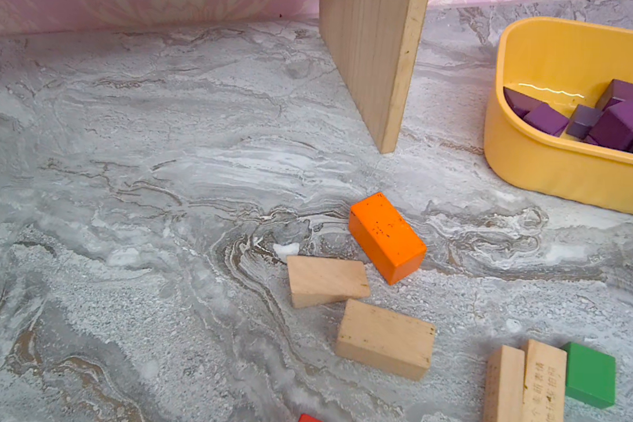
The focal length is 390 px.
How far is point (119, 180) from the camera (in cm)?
35.1
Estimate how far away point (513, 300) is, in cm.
29.4
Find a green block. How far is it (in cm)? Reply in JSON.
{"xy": [592, 368], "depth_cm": 25.4}
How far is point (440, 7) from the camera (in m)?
0.500
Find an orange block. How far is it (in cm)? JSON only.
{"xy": [379, 229], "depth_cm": 29.1}
